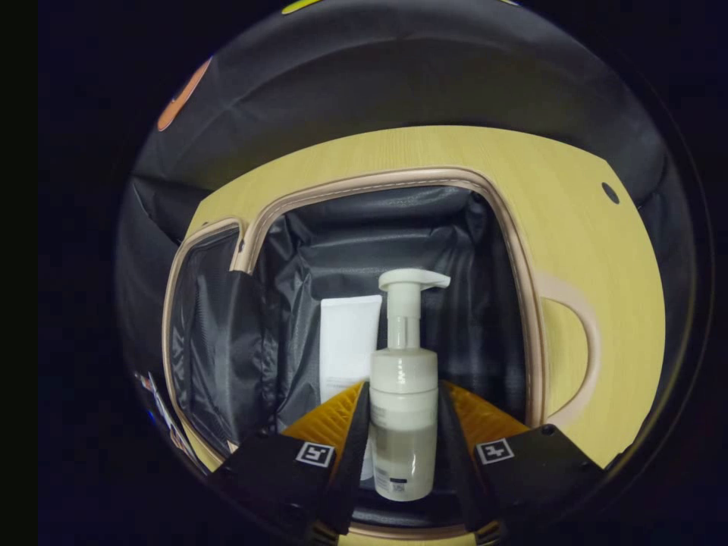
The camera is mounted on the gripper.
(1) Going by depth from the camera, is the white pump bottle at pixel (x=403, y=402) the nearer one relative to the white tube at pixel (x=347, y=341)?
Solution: yes
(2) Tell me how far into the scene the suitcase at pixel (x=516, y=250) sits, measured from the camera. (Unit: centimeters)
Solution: Looks like 12.9 cm.
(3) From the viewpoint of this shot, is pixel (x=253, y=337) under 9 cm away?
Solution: no
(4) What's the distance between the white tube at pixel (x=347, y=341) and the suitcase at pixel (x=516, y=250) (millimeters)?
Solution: Roughly 158 mm in a straight line.
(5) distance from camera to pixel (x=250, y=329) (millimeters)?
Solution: Its depth is about 182 mm.
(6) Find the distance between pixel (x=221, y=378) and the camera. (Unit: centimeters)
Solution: Estimated at 15.1 cm.
